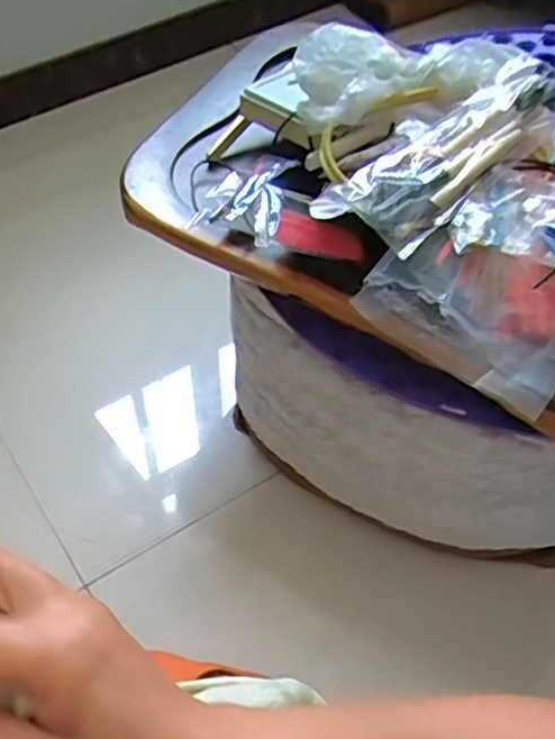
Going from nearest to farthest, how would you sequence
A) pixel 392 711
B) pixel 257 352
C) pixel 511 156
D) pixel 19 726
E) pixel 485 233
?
pixel 19 726, pixel 392 711, pixel 485 233, pixel 511 156, pixel 257 352

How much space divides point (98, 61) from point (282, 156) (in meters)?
0.812

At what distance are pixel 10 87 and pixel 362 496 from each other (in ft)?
3.291

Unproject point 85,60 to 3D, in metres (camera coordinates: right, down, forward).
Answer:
(-0.348, -0.550, 1.242)

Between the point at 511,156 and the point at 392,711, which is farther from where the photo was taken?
the point at 511,156

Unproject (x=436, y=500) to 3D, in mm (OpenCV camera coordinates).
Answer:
(157, 132, 662)

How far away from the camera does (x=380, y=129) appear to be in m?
0.614

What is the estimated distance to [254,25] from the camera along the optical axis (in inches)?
56.71

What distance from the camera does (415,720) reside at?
275 millimetres

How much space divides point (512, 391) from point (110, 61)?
104.3cm

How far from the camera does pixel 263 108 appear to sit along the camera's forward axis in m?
0.617

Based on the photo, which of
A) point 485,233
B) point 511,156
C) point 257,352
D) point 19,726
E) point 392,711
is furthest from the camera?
point 257,352

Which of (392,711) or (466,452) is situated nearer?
(392,711)

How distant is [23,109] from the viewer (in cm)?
126.1

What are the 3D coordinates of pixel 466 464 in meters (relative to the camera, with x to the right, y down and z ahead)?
(0.173, 0.089, 0.618)

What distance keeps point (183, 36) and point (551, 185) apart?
92.5 centimetres

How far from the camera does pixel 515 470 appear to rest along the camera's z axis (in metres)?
0.620

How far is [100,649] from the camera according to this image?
205 mm

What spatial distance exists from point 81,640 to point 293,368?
0.481 meters

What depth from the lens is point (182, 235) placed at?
2.001ft

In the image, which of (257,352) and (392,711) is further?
(257,352)

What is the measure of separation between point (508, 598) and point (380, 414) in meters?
0.536

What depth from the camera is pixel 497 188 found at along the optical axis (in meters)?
0.560
